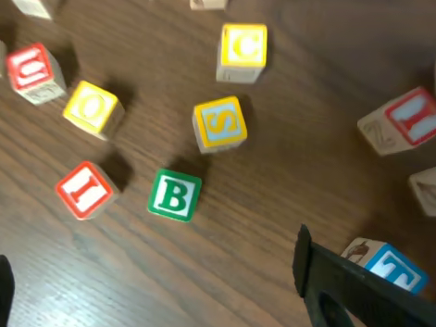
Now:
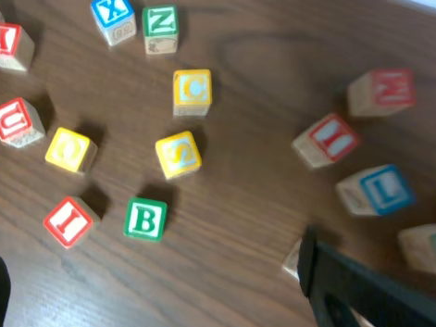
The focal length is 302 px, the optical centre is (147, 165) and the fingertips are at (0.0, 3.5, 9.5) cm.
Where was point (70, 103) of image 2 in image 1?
[97, 58]
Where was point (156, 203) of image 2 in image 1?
[189, 178]
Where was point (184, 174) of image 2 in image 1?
[222, 149]
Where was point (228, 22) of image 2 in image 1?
out of view
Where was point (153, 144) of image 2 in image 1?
[189, 110]
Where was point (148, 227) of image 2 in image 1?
[177, 204]
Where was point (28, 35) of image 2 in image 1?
out of view
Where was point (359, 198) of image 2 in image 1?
out of view
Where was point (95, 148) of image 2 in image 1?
[122, 111]
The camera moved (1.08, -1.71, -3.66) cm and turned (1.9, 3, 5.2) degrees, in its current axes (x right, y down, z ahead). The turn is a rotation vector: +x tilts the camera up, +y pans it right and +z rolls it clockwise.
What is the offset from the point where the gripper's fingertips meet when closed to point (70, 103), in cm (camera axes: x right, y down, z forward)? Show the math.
Same point in image 1: (97, 58)
Lens distortion: small
Corrected for the turn = (97, 58) rotated by (-1.9, -3, -5.2) degrees = (72, 74)
Shift in y = 74 − 103 = -29 px
Pixels from centre = 74 − 165 = -91 px
Depth = (focal length × move down − pixels from centre × move ahead) / shift = (302 × (-1.71) − (-91) × (-3.66)) / (-29) = (-516.42 − 333.06) / (-29) = -849.48 / (-29) = 29.3 cm
Right of the camera = (x − centre x) × depth / focal length = (70 − 147) × 29.3 / 302 = -7.5 cm
Down from the camera = (y − centre y) × depth / focal length = (103 − 165) × 29.3 / 302 = -6.0 cm
From the fingertips = (right, down, depth) − fingertips = (-7.5, -6.0, 29.3) − (0.0, 3.5, 9.5) = (-7.5, -9.5, 19.8) cm
Would the fingertips close on that exact spot? no
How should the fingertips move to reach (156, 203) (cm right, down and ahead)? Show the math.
Same point in image 1: (189, 178)
Lens distortion: small
Corrected for the turn = (189, 178) rotated by (-1.9, -3, -5.2) degrees = (175, 185)
Shift in x = 175 − 156 = 19 px
Pixels from centre = 175 − 147 = 28 px
Depth = (focal length × move right − pixels from centre × move ahead) / shift = (302 × 1.08 − 28 × (-3.66)) / 19 = (326.16 − (-102.48)) / 19 = 428.64 / 19 = 22.6 cm
Right of the camera = (x − centre x) × depth / focal length = (156 − 147) × 22.6 / 302 = 0.7 cm
Down from the camera = (y − centre y) × depth / focal length = (203 − 165) × 22.6 / 302 = 2.8 cm
From the fingertips = (right, down, depth) − fingertips = (0.7, 2.8, 22.6) − (0.0, 3.5, 9.5) = (0.7, -0.7, 13.1) cm
Would the fingertips close on that exact spot? no
